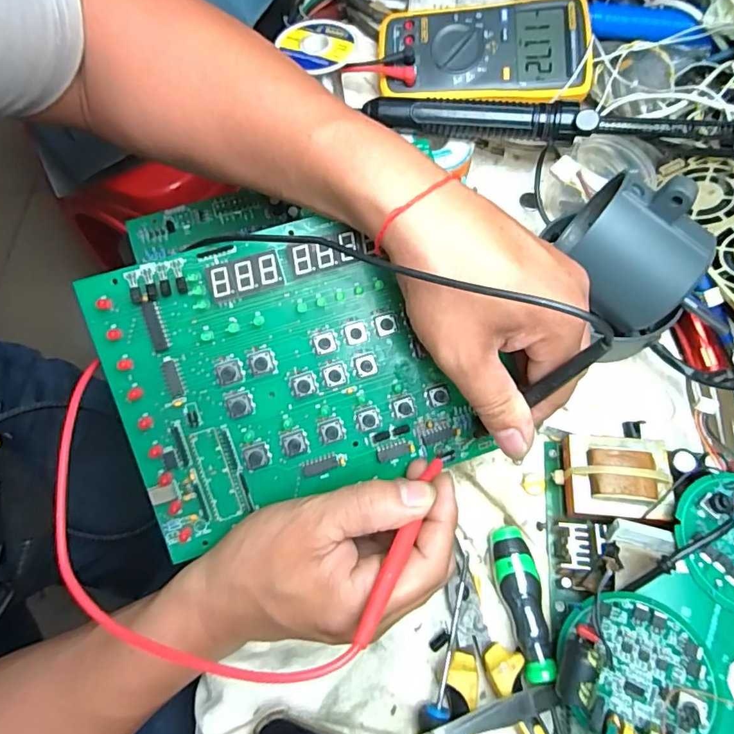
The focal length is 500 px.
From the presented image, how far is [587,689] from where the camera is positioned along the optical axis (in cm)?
24.7

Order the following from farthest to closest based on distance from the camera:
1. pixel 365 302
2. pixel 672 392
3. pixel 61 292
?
pixel 61 292 > pixel 672 392 > pixel 365 302

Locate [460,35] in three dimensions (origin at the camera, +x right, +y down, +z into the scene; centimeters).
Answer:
(8.0, -28.3, 40.9)

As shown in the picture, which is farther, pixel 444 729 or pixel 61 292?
pixel 61 292

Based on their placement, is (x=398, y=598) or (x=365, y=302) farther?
(x=365, y=302)

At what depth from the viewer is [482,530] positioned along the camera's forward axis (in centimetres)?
31.8

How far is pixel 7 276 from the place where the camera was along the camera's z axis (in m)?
1.198

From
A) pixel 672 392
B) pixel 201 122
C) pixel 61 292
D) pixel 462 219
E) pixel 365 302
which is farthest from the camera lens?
pixel 61 292

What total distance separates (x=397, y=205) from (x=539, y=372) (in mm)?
101

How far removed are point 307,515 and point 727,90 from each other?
44.7 centimetres

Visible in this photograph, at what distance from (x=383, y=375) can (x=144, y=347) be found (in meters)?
0.130

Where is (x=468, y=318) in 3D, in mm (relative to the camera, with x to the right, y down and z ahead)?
(44, -21, 215)

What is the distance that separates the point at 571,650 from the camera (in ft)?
0.830

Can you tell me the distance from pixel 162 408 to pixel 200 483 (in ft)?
0.150

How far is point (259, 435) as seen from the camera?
0.940 ft

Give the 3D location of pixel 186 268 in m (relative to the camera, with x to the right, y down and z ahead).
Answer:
(-0.096, -0.054, 0.272)

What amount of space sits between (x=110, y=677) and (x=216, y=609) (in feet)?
0.201

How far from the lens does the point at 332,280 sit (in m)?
0.281

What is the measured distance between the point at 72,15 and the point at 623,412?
0.387m

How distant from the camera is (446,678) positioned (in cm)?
27.2

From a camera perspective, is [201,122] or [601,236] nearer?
[201,122]

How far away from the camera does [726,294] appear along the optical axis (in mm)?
324

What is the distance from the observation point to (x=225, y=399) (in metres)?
0.282
